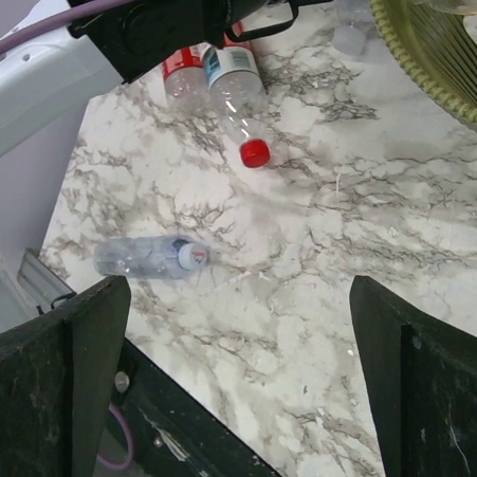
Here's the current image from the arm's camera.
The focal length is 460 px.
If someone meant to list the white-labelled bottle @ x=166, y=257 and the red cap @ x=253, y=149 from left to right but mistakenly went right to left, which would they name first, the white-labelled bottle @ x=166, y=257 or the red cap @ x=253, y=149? The red cap.
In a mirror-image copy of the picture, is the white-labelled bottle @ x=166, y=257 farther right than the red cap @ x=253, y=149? Yes.
